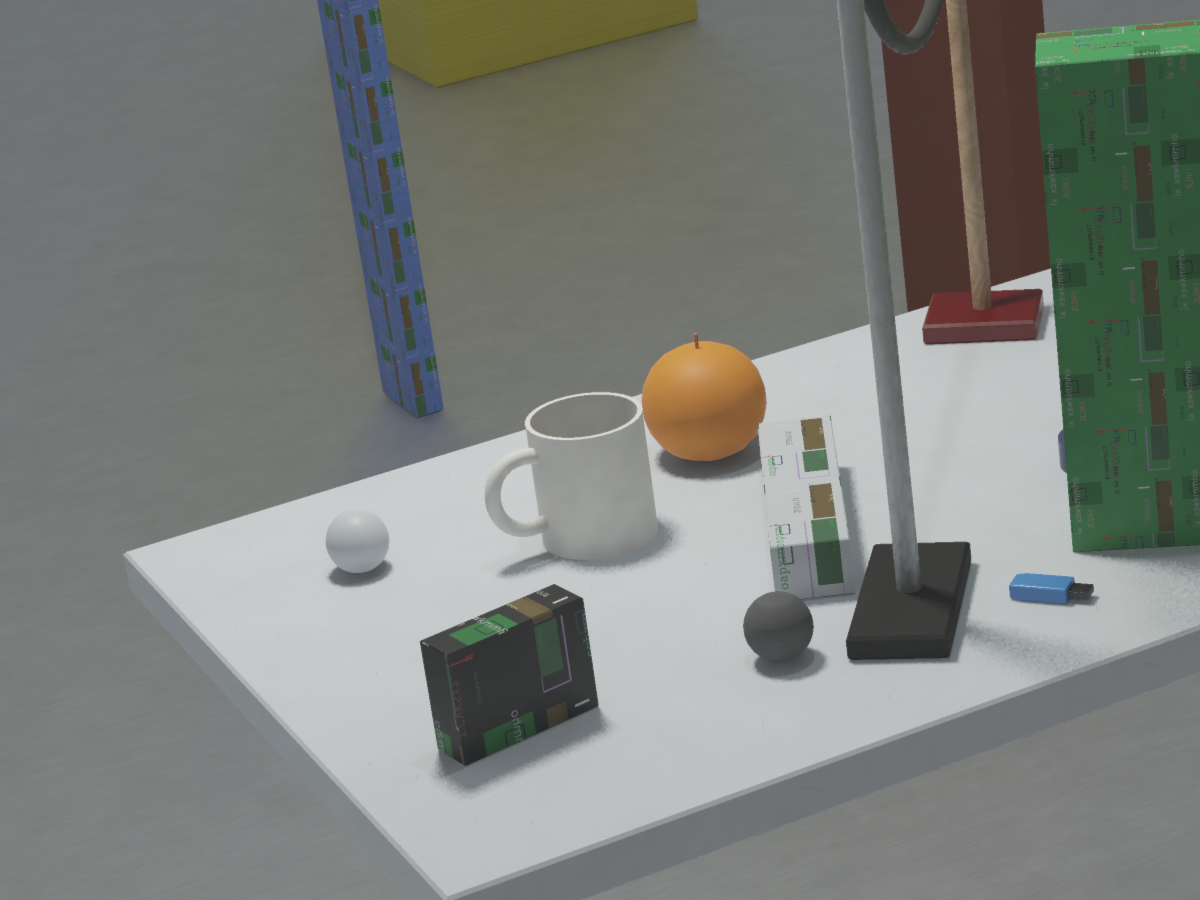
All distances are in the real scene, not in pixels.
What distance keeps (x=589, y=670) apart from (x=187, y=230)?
9.535 ft

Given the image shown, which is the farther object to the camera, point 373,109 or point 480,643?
point 373,109

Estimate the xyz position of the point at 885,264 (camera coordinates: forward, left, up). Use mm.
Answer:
(1749, -157, 102)

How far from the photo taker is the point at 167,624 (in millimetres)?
2002

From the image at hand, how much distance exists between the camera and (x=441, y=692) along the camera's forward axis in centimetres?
172.8

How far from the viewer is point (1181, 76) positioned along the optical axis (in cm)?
175.4

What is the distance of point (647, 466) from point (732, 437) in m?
0.098

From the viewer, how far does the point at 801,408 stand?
7.001 feet

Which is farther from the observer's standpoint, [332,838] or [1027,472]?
[332,838]

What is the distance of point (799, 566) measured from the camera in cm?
186.1

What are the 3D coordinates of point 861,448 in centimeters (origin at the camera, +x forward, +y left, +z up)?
(206.0, -16.9, 0.1)

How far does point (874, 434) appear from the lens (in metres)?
2.078

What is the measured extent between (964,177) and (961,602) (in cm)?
44.3

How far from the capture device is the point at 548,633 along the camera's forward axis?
5.723 feet

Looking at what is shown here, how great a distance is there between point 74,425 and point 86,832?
3.437 feet

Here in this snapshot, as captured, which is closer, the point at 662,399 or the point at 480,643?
the point at 480,643

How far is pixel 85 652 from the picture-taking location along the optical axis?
3.333 metres
